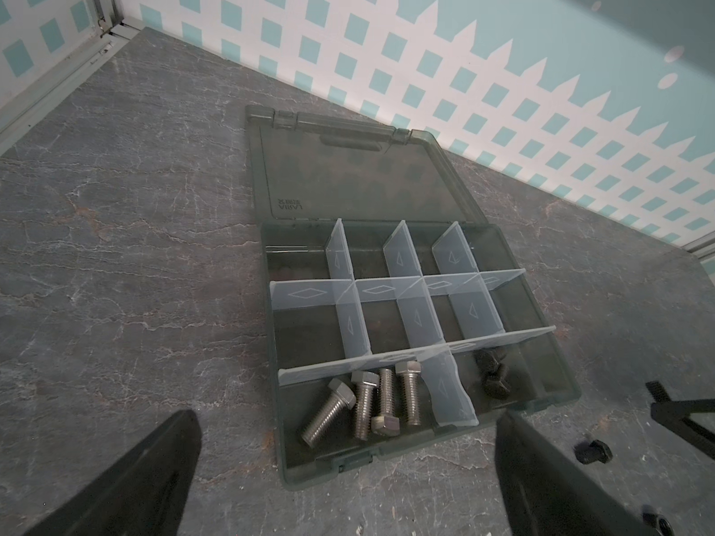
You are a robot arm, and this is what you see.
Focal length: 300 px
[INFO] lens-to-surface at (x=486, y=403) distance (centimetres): 32.4
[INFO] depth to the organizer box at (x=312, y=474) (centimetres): 20.3
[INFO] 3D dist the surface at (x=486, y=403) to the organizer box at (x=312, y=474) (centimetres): 20.4
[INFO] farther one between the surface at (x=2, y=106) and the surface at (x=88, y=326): surface at (x=2, y=106)
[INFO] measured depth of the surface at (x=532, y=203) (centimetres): 54.0
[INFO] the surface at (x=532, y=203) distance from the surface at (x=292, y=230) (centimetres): 45.0
